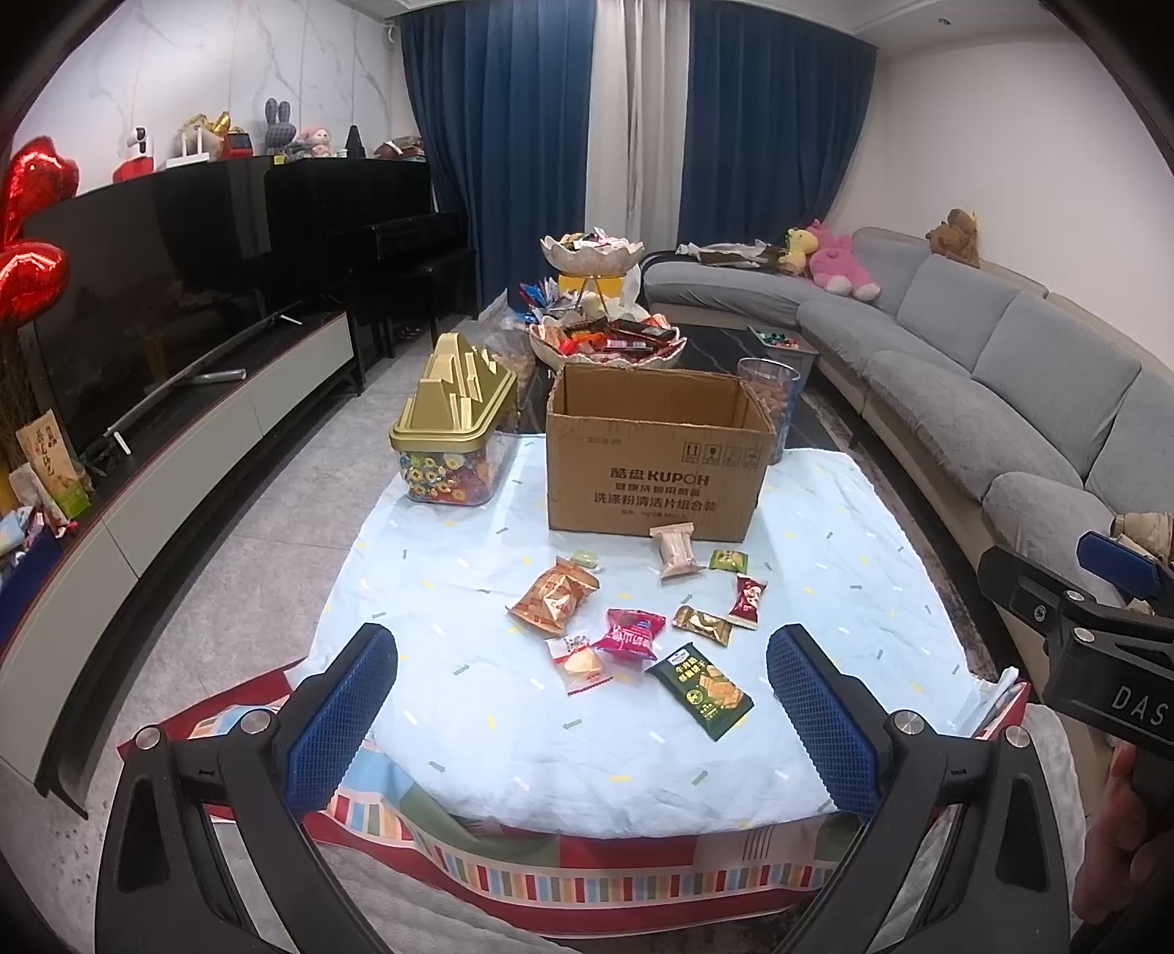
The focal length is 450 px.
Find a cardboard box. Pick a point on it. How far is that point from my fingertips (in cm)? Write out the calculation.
Where the fingertips would meet: pixel (581, 616), depth ≈ 13.1 cm
Cardboard box: pixel (642, 448), depth ≈ 44.3 cm
Forward = object depth - fingertip depth = 44.3 - 13.1 = 31.2 cm
Right of the fingertips ≈ 6.0 cm
Down from the fingertips ≈ -8.4 cm
Straight-line distance = √(forward² + right² + down²) = √(31.2² + 6.0² + (-8.4)²) = 32.9 cm
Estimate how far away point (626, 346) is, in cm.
71.6
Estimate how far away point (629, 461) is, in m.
0.455
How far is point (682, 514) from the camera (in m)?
0.492
